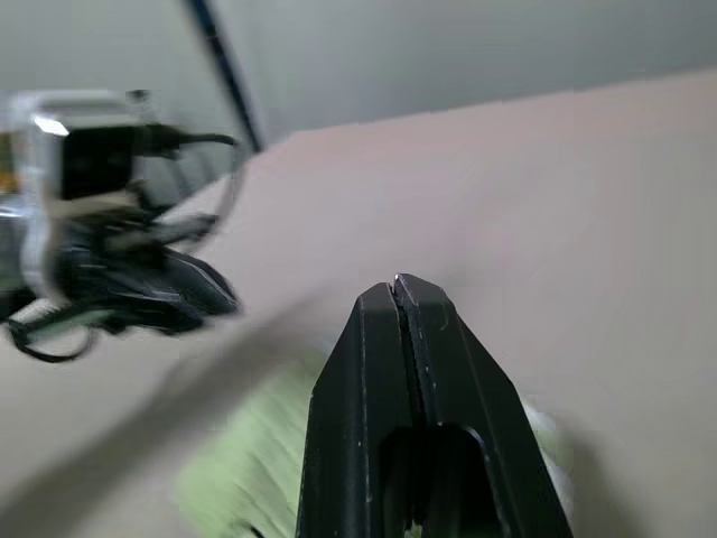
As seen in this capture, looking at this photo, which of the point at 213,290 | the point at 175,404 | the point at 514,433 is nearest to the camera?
the point at 514,433

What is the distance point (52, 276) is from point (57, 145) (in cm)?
6.5

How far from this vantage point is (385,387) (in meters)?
0.06

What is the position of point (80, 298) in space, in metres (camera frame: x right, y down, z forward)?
(-0.132, 0.014, 0.213)

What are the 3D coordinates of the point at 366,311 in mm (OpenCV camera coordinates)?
(2, 7, 78)

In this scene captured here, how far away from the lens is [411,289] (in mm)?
85

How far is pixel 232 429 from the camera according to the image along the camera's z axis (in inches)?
10.75

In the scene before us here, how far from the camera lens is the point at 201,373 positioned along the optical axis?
33.9 cm

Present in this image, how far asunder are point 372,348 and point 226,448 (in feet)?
0.75

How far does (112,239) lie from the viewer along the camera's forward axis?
8.40 inches

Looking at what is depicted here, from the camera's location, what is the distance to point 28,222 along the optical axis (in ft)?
0.69

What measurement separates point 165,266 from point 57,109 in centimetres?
8.2

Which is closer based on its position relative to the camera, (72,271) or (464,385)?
(464,385)

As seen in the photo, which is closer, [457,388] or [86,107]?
[457,388]

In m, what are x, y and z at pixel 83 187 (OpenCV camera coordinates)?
(-0.129, -0.039, 0.210)

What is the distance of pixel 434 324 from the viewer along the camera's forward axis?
0.239ft

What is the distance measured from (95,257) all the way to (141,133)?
6.4 cm

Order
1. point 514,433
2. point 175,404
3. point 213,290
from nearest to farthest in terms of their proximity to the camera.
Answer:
point 514,433
point 213,290
point 175,404

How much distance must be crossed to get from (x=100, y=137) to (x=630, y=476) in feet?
0.89

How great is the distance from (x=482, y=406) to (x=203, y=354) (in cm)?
33.2

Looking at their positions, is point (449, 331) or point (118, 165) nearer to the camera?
point (449, 331)

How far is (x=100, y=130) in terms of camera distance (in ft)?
0.66

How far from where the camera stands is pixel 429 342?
0.228 feet
